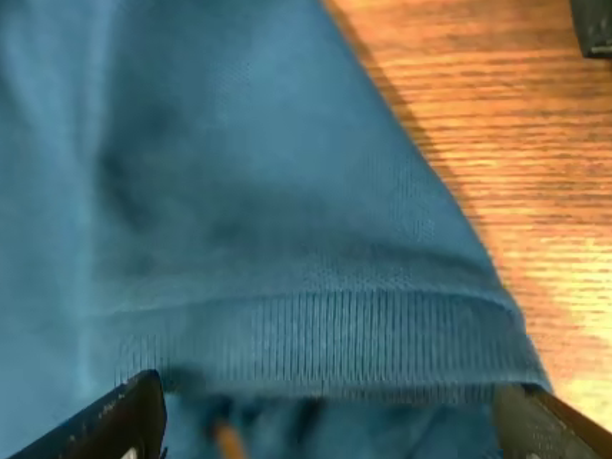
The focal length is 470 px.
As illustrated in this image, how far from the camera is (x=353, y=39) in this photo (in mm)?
122

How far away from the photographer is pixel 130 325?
12.8cm

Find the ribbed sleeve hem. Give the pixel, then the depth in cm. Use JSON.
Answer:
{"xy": [316, 343], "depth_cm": 10.9}

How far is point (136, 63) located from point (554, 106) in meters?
0.113

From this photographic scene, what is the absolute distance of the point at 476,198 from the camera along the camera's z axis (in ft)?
0.377

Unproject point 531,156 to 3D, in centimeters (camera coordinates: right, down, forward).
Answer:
(5.6, -1.8, 11.2)

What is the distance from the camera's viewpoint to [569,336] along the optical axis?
110 mm

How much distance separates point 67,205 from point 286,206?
2.66 inches

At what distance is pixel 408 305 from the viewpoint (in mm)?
107

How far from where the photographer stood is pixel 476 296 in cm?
10.7

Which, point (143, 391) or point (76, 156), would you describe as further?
point (76, 156)

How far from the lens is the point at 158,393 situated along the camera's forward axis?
0.094m

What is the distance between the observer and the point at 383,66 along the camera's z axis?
12.0cm

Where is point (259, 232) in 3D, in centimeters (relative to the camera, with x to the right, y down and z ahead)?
(-1.2, 0.1, 12.5)

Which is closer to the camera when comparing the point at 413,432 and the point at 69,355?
the point at 413,432

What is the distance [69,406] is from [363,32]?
13.6 centimetres

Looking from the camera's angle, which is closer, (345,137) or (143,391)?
(143,391)

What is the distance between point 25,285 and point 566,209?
0.155 m
